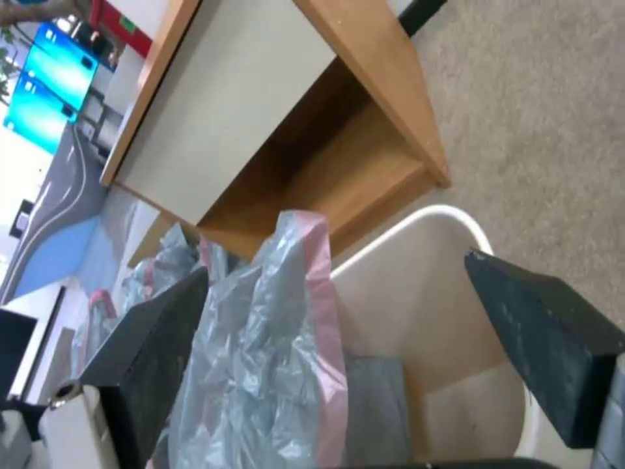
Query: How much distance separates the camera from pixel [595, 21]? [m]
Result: approximately 0.475 m
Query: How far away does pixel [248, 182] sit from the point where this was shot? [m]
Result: approximately 0.761 m
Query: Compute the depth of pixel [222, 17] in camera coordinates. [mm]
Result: approximately 381 mm
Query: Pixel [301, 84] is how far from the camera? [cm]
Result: approximately 44.8 cm
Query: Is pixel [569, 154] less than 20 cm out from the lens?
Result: no
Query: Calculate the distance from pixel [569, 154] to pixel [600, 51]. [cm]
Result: approximately 12.6 cm
